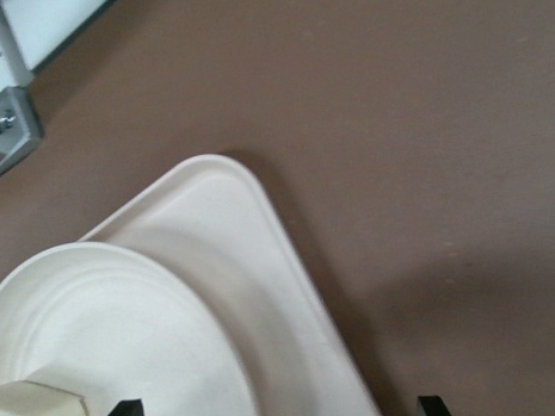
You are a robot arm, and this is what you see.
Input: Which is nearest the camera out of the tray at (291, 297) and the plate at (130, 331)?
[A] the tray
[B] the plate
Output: A
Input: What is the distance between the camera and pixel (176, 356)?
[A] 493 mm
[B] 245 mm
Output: B
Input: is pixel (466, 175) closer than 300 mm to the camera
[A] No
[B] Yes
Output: B
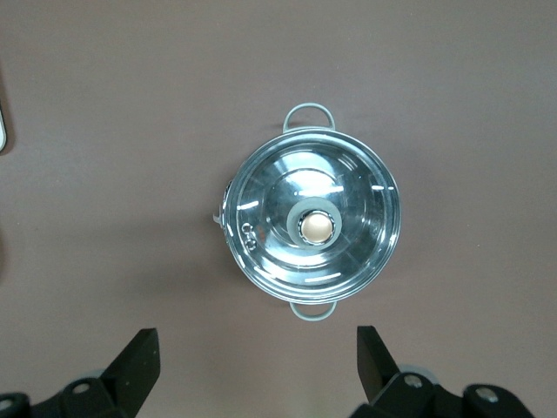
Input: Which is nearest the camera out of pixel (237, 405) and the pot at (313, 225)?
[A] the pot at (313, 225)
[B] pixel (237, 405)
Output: A
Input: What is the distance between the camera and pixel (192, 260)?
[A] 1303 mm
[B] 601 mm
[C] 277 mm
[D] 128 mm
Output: B
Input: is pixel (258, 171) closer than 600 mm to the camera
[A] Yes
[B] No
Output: A
